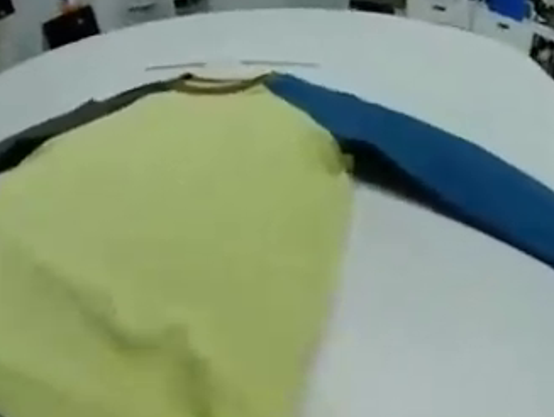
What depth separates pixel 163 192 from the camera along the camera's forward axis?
9.33 inches

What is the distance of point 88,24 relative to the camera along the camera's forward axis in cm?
226.8

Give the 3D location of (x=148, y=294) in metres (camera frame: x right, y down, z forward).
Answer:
(-0.063, 0.041, 0.165)

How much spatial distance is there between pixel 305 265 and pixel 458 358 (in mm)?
91

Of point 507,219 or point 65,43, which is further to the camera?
point 65,43

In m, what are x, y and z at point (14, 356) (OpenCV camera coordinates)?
(-0.139, 0.070, 0.141)

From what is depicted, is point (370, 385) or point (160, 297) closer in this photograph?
point (370, 385)

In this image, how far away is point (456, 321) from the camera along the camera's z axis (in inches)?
6.44

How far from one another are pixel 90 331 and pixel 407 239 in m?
0.18

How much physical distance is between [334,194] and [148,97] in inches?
10.78

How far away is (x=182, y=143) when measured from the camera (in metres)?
0.29

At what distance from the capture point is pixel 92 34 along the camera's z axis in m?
2.32

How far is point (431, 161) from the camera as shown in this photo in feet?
0.88

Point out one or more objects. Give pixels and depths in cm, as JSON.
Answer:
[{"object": "raglan shirt", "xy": [165, 270], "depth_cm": 17.8}, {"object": "collar", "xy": [216, 83], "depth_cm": 38.6}]

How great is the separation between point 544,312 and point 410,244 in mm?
94

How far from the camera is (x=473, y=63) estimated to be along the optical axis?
47.5 centimetres

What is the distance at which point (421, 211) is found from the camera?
0.22 meters

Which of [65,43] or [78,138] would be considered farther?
[65,43]
